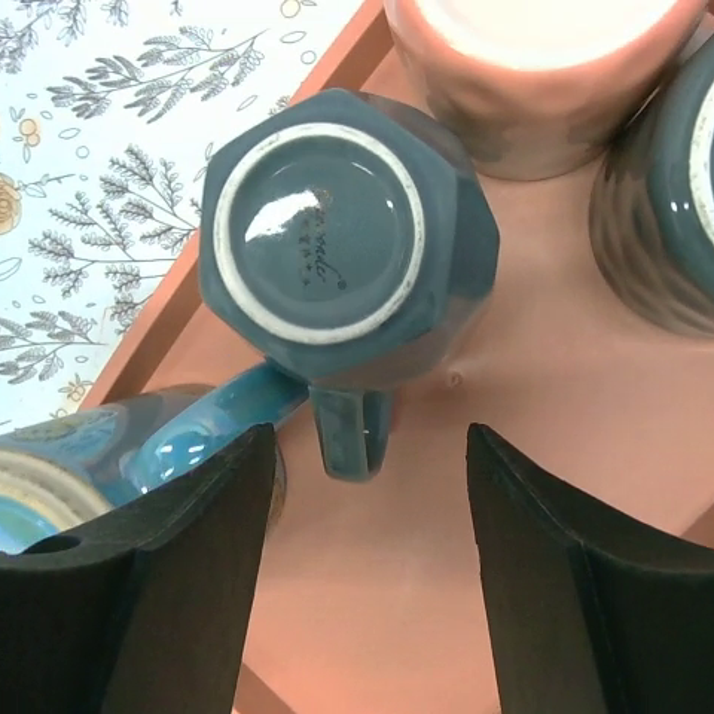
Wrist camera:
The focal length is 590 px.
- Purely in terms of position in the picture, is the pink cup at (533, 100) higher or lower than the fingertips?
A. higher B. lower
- A
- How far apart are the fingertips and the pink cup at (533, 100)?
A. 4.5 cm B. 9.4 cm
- B
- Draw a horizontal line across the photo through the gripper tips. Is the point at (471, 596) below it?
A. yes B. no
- A
